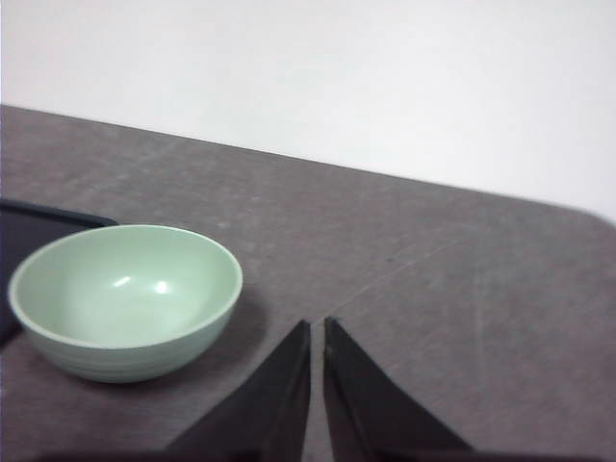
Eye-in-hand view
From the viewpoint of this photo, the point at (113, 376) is 0.24 m away.
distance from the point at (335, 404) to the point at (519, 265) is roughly 0.47 m
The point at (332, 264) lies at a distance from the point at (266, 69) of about 0.38 m.
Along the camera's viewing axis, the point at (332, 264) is 0.44 m out.
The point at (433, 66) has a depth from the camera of 0.65 m.
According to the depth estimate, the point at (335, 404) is 0.10 m from the camera.
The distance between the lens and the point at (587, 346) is 0.39 m.
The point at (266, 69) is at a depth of 0.67 m.
